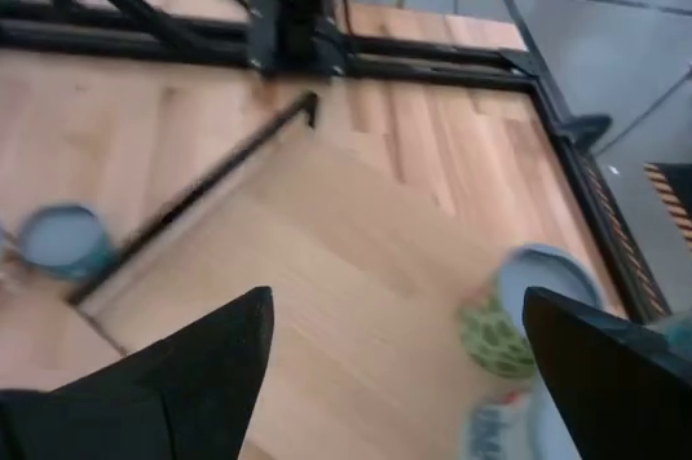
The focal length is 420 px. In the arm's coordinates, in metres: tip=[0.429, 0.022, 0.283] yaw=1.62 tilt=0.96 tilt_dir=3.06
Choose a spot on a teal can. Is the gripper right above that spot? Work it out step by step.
Teal can: pixel (65, 242)
Spot straight below the gripper: (332, 409)
Offset right in the image ≈ -0.230 m
Offset up in the image ≈ 0.145 m
Image right, in the arm's axes = (cos(yaw), sin(yaw)) = (cos(1.62), sin(1.62)) = (-0.049, 0.999)
Image up, in the arm's axes = (-sin(yaw), cos(yaw)) = (-0.999, -0.049)
Move = offset right × image right + offset up × image up = -0.230 × (-0.049, 0.999) + 0.145 × (-0.999, -0.049) = (-0.134, -0.237) m
Target = tip + move = (0.429, 0.022) + (-0.134, -0.237) = (0.295, -0.215) m
Distance to move = √((-0.134)² + (-0.237)²) = 0.272 m
Lined up (within 0.02 m)? 0.272 ≥ 0.02, so no
